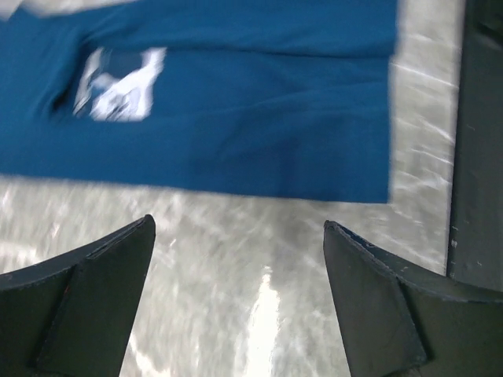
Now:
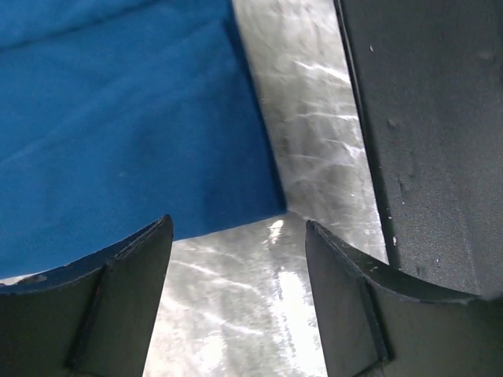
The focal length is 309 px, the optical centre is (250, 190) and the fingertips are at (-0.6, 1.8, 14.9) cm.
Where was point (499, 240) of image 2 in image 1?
out of view
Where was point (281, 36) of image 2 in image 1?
[417, 103]
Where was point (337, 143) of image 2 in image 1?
[434, 174]
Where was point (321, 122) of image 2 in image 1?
[427, 158]
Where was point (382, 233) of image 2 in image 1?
[447, 237]
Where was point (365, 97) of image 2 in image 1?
[460, 154]
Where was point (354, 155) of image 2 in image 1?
[444, 184]
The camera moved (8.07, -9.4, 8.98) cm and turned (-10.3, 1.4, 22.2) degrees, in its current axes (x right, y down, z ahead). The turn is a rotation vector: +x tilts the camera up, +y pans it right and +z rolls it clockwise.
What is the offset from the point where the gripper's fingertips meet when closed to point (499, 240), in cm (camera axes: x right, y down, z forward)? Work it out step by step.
Match in image 1: out of view, so can't triangulate
Estimated depth ≈ 15.3 cm
Right of the camera ≈ 12.5 cm
Down from the camera ≈ 2.5 cm
From the fingertips = (right, down, depth) - fingertips = (12.5, 2.5, 15.3) - (-0.6, 1.8, 14.9) = (13.1, 0.7, 0.4) cm
Would the fingertips close on that exact spot? no
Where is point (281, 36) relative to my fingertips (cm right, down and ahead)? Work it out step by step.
Match in image 1: (417, 103)
Lens distortion: small
Corrected for the turn = (417, 103) rotated by (10.3, -1.4, -22.2) degrees = (362, -20)
Parallax in x = 362 - 281 = 81 px
Pixels from centre = 362 - 250 = 112 px
Depth = (focal length * move right - pixels from centre * move ahead) / parallax = (309 * 8.07 - 112 * 8.98) / 81 = (2493.63 - 1005.76) / 81 = 1487.87 / 81 = 18.4 cm
Right of the camera = (x - centre x) * depth / focal length = (281 - 250) * 18.4 / 309 = 1.8 cm
Down from the camera = (y - centre y) * depth / focal length = (36 - 190) * 18.4 / 309 = -9.2 cm
From the fingertips = (right, down, depth) - fingertips = (1.8, -9.2, 18.4) - (-0.6, 1.8, 14.9) = (2.4, -11.0, 3.5) cm
Would the fingertips close on that exact spot? no
